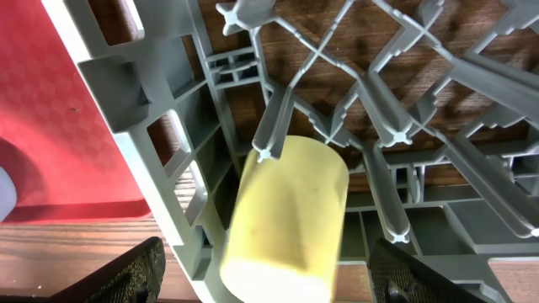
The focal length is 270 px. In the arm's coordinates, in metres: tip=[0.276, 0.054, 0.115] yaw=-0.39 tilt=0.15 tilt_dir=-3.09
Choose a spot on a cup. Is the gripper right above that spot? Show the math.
Cup: at (290, 211)
Going straight down, the gripper lands at: (284, 149)
Error right in the picture ≈ 0.007 m
Error up in the picture ≈ -0.022 m
Picture right, in the arm's axes = (cos(yaw), sin(yaw)) = (cos(-0.39), sin(-0.39)) = (0.925, -0.380)
Picture up, in the arm's axes = (-sin(yaw), cos(yaw)) = (0.380, 0.925)
Move = error right × picture right + error up × picture up = 0.007 × (0.925, -0.380) + (-0.022) × (0.380, 0.925) = (-0.002, -0.023) m
New position = tip + move = (0.276, 0.054) + (-0.002, -0.023) = (0.274, 0.031) m
Length of the move = √((-0.002)² + (-0.023)²) = 0.023 m
Lined up (within 0.02 m)? 0.023 ≥ 0.02, so no
